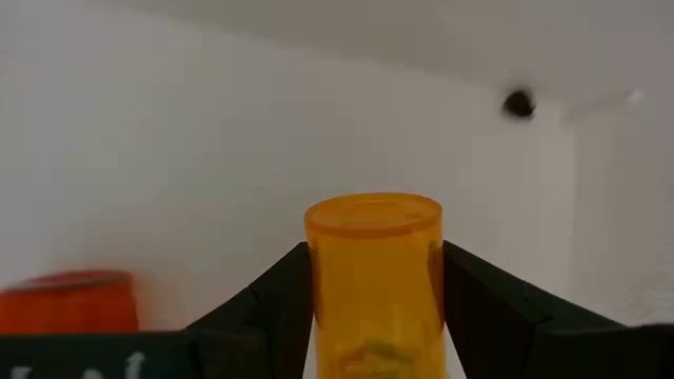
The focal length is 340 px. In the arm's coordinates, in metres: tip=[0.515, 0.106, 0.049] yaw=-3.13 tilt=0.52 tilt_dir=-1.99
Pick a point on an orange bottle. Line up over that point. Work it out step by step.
Orange bottle: pixel (375, 275)
Where the gripper would land: (371, 252)
Offset right in the picture ≈ -0.007 m
Offset up in the picture ≈ -0.004 m
Picture right, in the arm's axes = (cos(yaw), sin(yaw)) = (cos(-3.13), sin(-3.13)) = (-1.000, -0.012)
Picture up, in the arm's axes = (-sin(yaw), cos(yaw)) = (0.012, -1.000)
Move = offset right · picture right + offset up · picture up = -0.007 · (-1.000, -0.012) + (-0.004) · (0.012, -1.000) = (0.007, 0.004) m
Target = tip + move = (0.515, 0.106) + (0.007, 0.004) = (0.522, 0.110) m
Distance to move = √(0.007² + 0.004²) = 0.008 m
Lined up before moving (within 0.02 m)? 0.008 < 0.02, so yes
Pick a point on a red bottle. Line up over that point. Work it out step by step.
Red bottle: pixel (68, 300)
Where the gripper would land: (371, 252)
Offset right in the picture ≈ -0.098 m
Offset up in the picture ≈ -0.016 m
Picture right, in the arm's axes = (cos(yaw), sin(yaw)) = (cos(-3.13), sin(-3.13)) = (-1.000, -0.012)
Picture up, in the arm's axes = (-sin(yaw), cos(yaw)) = (0.012, -1.000)
Move = offset right · picture right + offset up · picture up = -0.098 · (-1.000, -0.012) + (-0.016) · (0.012, -1.000) = (0.098, 0.017) m
Target = tip + move = (0.515, 0.106) + (0.098, 0.017) = (0.613, 0.123) m
Distance to move = √(0.098² + 0.017²) = 0.099 m
Lined up before moving (within 0.02 m)? 0.099 ≥ 0.02, so no
